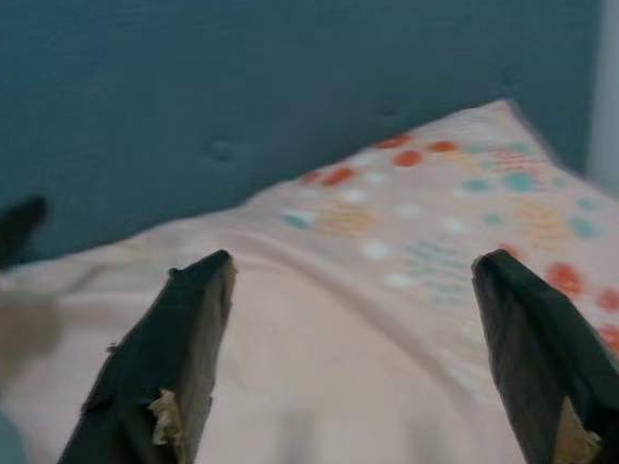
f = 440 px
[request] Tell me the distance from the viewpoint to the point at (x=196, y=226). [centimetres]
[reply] 42.8
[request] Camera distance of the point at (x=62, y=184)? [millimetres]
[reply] 393
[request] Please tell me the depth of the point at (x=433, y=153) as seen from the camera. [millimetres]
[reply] 453
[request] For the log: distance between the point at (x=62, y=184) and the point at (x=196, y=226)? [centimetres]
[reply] 12.3
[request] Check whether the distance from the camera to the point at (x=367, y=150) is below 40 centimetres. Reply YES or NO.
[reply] NO
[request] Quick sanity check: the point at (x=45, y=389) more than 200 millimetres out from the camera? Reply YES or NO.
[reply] YES
